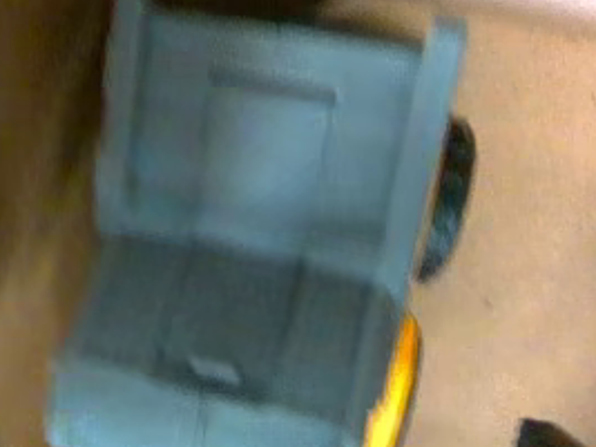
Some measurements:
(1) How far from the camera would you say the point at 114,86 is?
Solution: 9.9 centimetres.
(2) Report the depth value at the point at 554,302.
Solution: Around 16.8 centimetres.
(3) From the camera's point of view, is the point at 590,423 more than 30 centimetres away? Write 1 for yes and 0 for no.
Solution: 0
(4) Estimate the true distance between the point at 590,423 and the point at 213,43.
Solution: roughly 13.1 centimetres
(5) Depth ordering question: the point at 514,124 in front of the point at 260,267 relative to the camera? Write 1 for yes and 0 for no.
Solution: 0
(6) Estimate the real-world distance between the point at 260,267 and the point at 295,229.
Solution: I'd say 0.8 centimetres.
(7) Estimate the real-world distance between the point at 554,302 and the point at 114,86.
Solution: ~11.4 centimetres
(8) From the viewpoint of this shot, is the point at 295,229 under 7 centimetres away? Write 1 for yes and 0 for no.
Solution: 0
